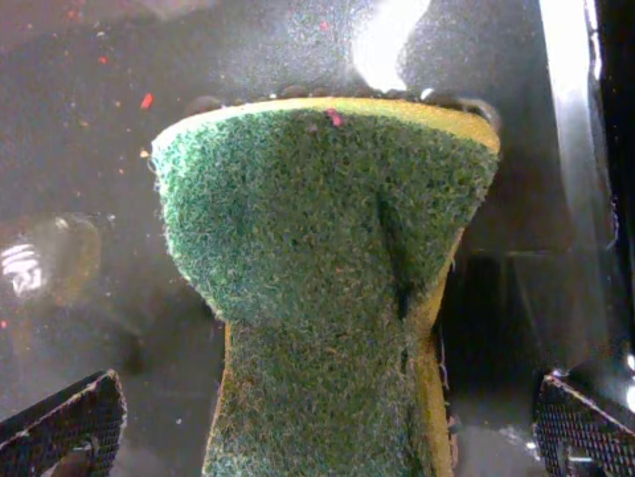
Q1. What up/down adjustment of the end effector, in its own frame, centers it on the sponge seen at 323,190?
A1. 0.045 metres up

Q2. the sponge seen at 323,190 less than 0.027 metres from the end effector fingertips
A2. No

